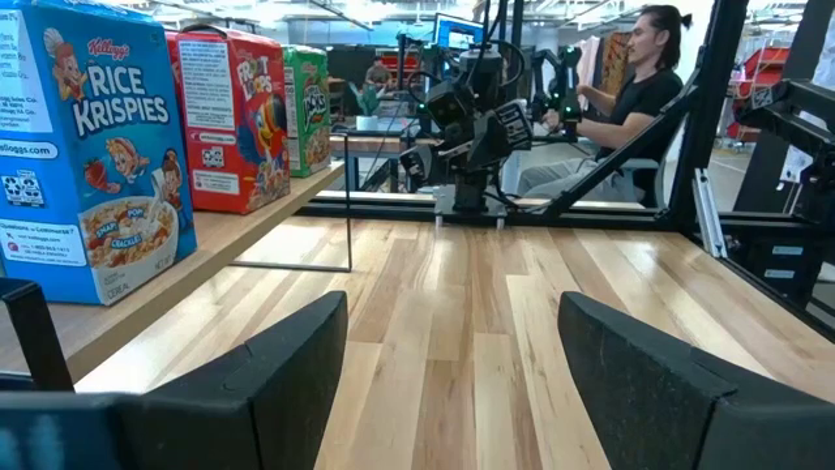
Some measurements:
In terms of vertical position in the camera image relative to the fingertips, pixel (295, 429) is further down.
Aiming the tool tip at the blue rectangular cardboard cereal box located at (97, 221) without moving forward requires 5.7 in to the left and 0.1 in up.
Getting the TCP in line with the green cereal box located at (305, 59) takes 4.8 in to the left and 3.1 in up.
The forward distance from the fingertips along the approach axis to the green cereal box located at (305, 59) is 13.7 in.
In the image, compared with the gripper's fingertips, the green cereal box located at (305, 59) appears higher.
